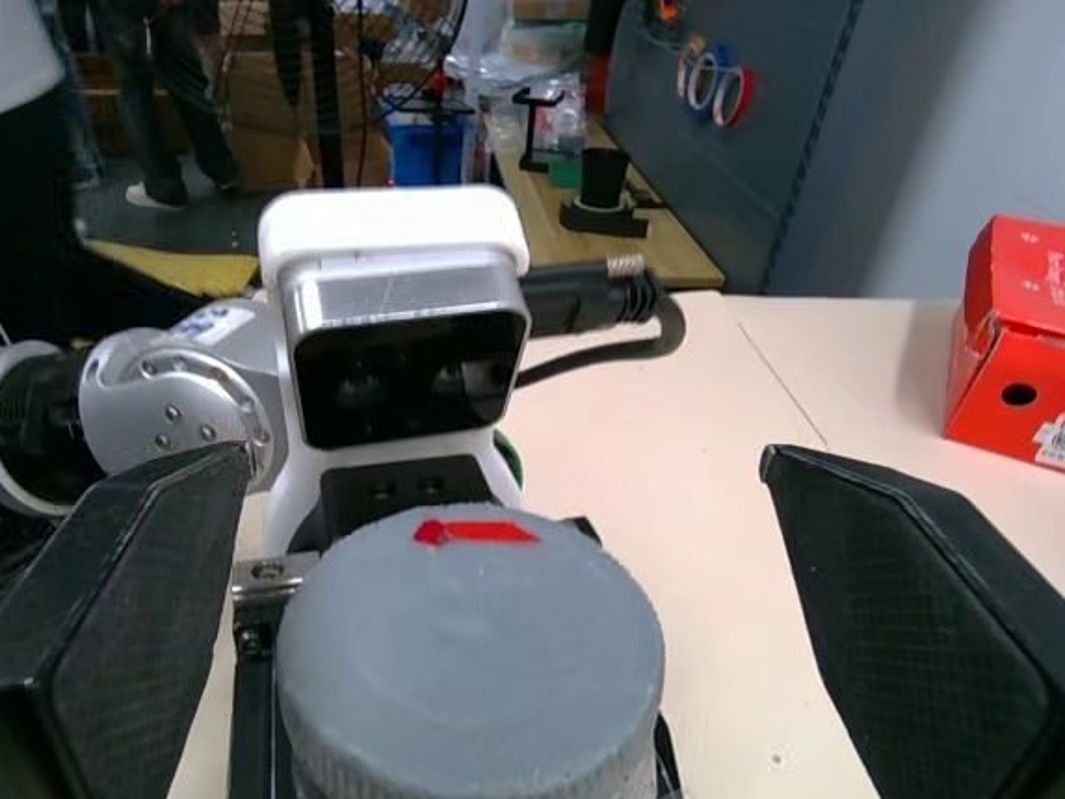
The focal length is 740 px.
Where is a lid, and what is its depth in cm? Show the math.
Pixel: (473, 673)
Edge pixels: (277, 676), (662, 676)
Apparent size = 662 - 277 = 385 px
Actual size ≈ 4.1 cm
Distance = focal length × actual size / apparent size = 740 × 4.1 / 385 = 7.9 cm
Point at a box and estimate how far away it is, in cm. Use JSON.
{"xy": [1004, 398], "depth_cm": 46.6}
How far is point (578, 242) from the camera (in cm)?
111.3
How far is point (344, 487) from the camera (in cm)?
14.7
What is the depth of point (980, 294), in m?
0.504
